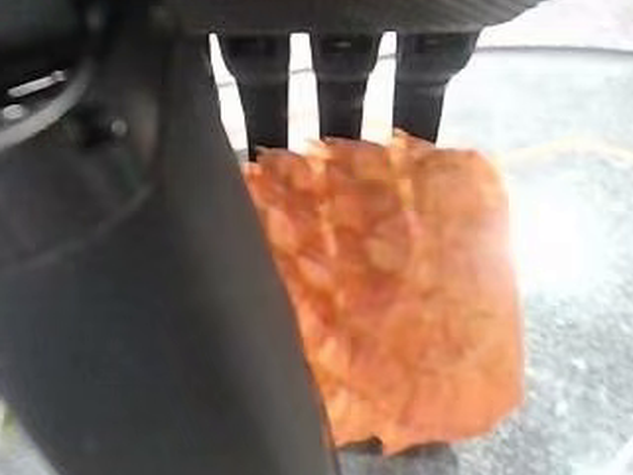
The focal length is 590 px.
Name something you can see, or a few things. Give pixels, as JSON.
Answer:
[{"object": "pineapple", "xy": [405, 300]}]

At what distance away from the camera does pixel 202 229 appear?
0.060 metres

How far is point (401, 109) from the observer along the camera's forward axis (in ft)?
0.414

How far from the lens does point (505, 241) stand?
114 mm

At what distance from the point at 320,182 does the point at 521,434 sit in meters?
0.106

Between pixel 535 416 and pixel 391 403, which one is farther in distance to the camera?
pixel 535 416

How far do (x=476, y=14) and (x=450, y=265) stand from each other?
0.052 metres

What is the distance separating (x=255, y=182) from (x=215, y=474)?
5.7 centimetres

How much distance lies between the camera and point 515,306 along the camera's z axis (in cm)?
11.7

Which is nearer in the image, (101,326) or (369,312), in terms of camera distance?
(101,326)

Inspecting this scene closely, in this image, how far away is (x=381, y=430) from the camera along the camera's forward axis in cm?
12.1

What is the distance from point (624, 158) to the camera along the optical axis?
0.220 metres

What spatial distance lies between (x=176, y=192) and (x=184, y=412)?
2.5cm

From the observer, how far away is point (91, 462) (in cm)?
6.3

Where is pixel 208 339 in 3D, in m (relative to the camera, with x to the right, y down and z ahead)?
(-0.012, 0.011, 0.063)

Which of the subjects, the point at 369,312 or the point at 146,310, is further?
the point at 369,312

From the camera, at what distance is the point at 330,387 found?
11.6cm

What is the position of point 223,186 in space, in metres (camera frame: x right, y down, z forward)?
(-0.010, -0.006, 0.064)
